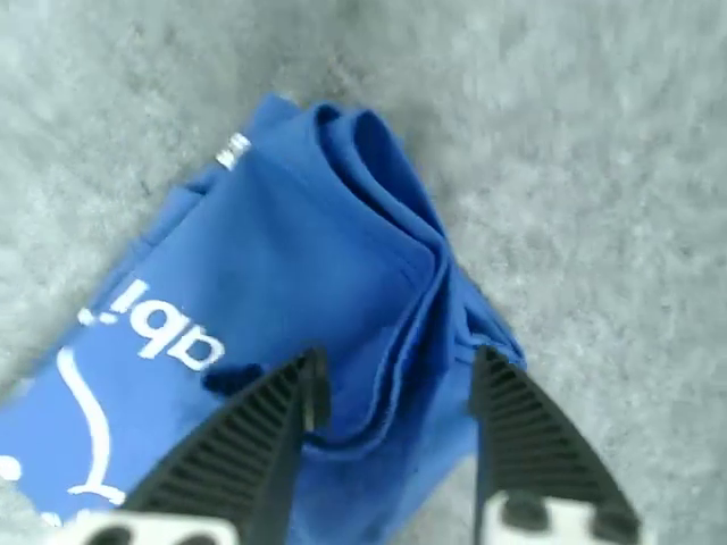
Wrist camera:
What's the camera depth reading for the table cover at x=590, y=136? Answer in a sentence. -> The depth of the table cover at x=590, y=136 is 166 mm.
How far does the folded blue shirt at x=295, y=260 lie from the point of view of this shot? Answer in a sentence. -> The folded blue shirt at x=295, y=260 has a depth from the camera of 153 mm.
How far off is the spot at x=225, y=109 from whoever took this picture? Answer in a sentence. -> From the lens, the spot at x=225, y=109 is about 168 mm away.
